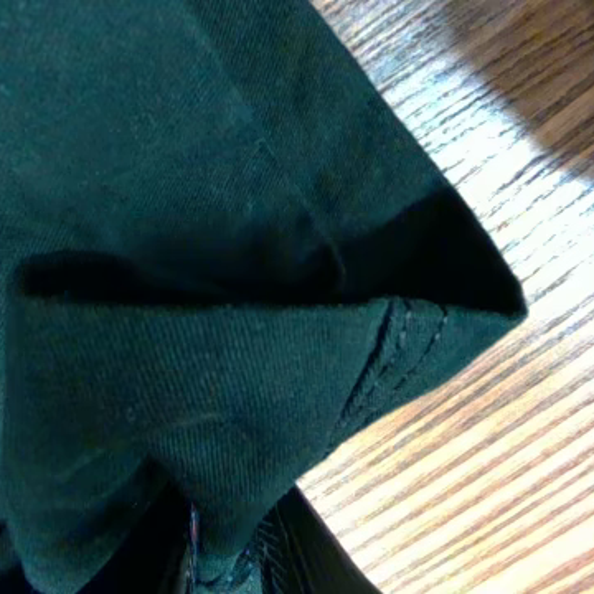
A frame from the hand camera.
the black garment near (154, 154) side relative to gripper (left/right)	left
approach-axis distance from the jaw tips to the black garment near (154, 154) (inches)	0.5
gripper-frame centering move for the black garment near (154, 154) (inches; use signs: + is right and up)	-0.5, 2.2
